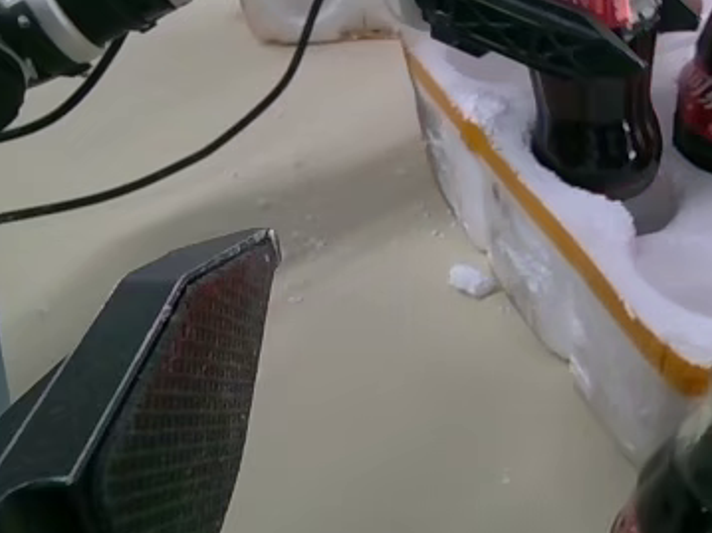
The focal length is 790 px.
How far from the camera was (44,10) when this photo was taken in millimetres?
332

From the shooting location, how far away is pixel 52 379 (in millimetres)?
69

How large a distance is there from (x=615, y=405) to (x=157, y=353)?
27.0 cm

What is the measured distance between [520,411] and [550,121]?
0.132 m

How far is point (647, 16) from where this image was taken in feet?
0.912

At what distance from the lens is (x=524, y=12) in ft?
0.912

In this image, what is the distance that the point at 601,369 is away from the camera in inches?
12.14

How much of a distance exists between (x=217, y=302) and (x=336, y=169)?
0.408 metres

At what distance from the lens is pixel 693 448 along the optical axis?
0.192 metres

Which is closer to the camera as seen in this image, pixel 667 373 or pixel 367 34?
pixel 667 373

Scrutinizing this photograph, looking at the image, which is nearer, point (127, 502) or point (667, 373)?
point (127, 502)

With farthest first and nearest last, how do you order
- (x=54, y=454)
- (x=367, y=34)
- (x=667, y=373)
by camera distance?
(x=367, y=34), (x=667, y=373), (x=54, y=454)

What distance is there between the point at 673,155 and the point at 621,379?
4.76 inches

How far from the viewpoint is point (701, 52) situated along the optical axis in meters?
0.322

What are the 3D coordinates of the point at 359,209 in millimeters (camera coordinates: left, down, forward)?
(-3, -34, 461)

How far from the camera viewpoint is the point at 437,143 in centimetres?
40.0

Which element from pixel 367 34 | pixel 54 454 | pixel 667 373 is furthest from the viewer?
pixel 367 34

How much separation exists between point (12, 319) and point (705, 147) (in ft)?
1.201

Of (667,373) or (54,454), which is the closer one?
(54,454)

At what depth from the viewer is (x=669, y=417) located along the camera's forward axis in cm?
26.9

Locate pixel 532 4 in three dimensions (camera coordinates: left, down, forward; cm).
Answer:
(-6.5, -9.6, 27.7)

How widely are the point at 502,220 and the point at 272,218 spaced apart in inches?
6.39

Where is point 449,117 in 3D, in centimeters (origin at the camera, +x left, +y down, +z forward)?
(-4.4, -7.0, 36.2)
